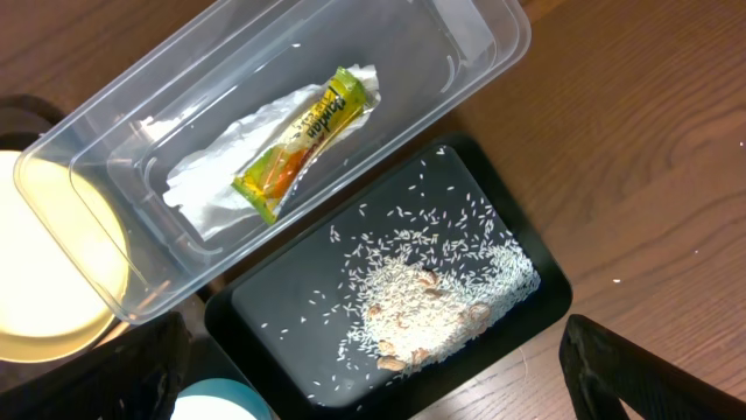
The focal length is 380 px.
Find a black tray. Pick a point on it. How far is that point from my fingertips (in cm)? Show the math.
Where the fingertips would meet: pixel (368, 347), depth ≈ 9.5 cm
Black tray: pixel (288, 362), depth ≈ 36.0 cm
Ahead = object depth − fingertip depth = 36.0 − 9.5 = 26.5 cm
Right of the fingertips ≈ -7.7 cm
Down from the fingertips ≈ 11.2 cm
Straight-line distance = √(ahead² + right² + down²) = √(26.5² + (-7.7)² + 11.2²) = 29.8 cm
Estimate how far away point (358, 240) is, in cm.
34.5
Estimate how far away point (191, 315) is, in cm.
35.0
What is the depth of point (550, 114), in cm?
33.5
